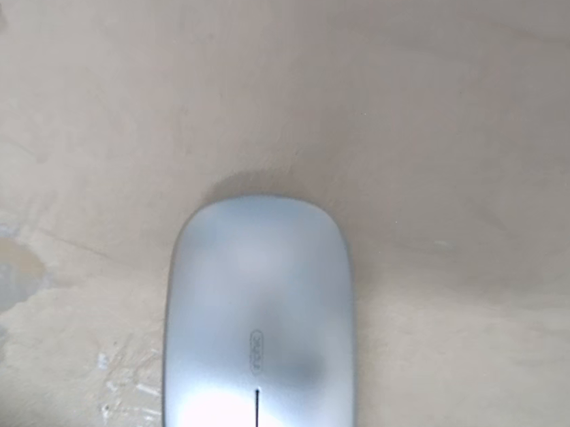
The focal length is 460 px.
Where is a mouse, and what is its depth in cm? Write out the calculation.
Location: (257, 415)
Edges: (162, 386), (355, 389)
Size in the image = sqrt((355 - 162)^2 + (389 - 386)^2) = 193 px
Physical size: about 5.7 cm
Distance = focal length * physical size / size in the image = 460 * 5.7 / 193 = 13.6 cm
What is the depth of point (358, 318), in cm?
15.4
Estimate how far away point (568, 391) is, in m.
0.150
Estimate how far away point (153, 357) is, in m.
0.158
